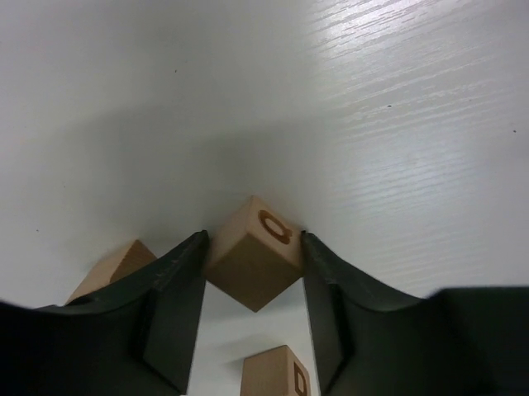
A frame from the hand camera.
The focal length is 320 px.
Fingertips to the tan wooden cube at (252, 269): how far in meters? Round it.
around 0.03 m
